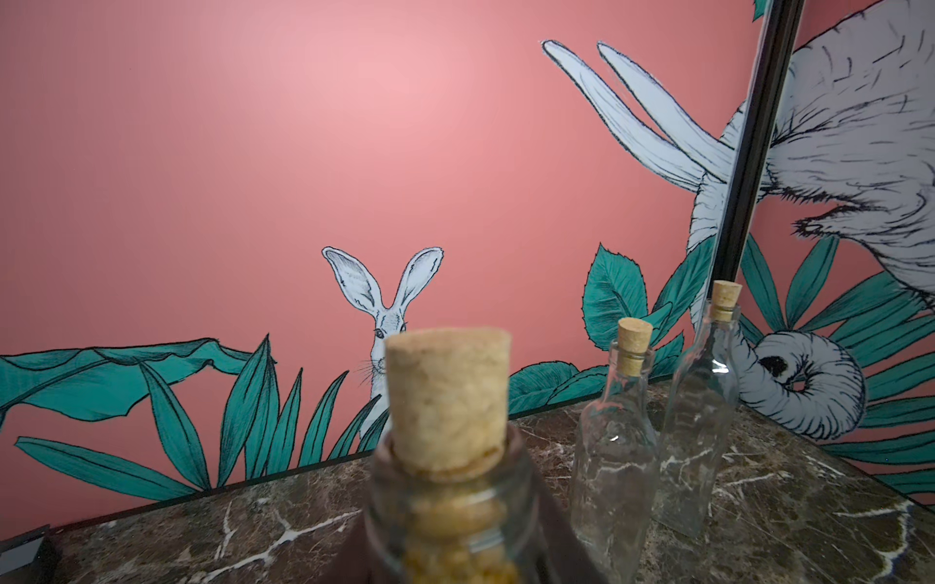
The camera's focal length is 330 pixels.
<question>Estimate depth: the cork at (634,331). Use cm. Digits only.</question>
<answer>23.0</answer>
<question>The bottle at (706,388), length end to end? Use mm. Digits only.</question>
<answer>274</answer>
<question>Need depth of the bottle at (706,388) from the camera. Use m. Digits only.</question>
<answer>0.329</answer>
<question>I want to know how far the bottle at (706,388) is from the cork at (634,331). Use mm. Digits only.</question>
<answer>172</answer>
